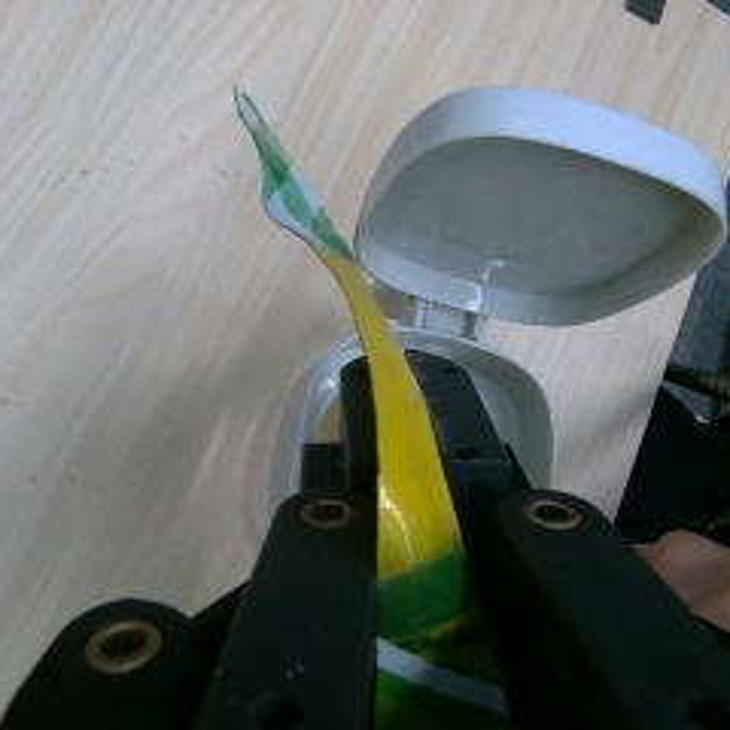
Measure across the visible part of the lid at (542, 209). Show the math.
True span ≈ 7.2 cm
Edges: (382, 166), (711, 256)
Span in pixels = sqrt((711 - 382)^2 + (256 - 166)^2) = 341 px
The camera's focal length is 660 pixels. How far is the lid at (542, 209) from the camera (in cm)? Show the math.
Depth = focal length * true span / span in pixels = 660 * 7.2 / 341 = 13.9 cm
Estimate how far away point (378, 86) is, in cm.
32.3
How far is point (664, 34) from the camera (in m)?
0.372
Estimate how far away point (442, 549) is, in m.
0.075
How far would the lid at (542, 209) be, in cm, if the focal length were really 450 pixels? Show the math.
Depth = focal length * true span / span in pixels = 450 * 7.2 / 341 = 9.5 cm
